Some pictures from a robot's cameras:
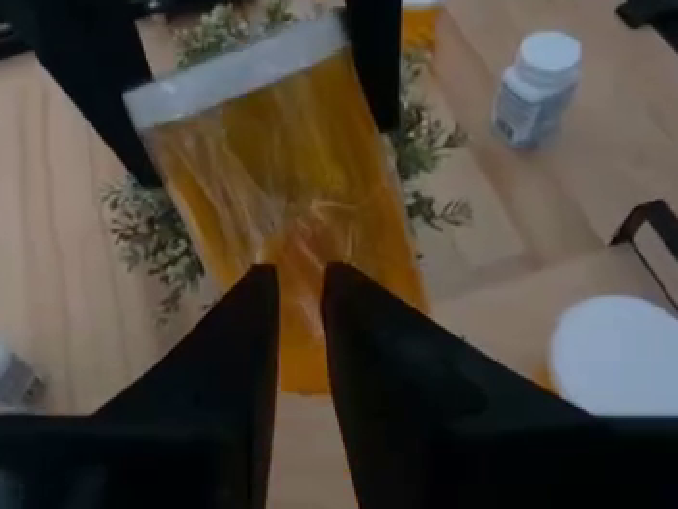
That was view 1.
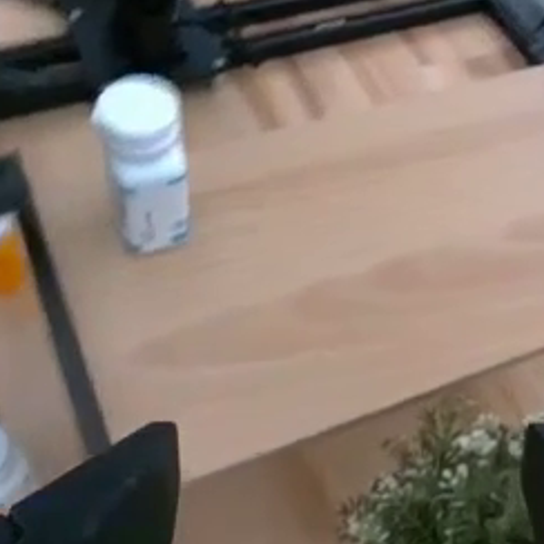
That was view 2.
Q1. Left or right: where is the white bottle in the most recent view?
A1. left

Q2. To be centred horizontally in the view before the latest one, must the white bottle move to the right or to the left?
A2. left

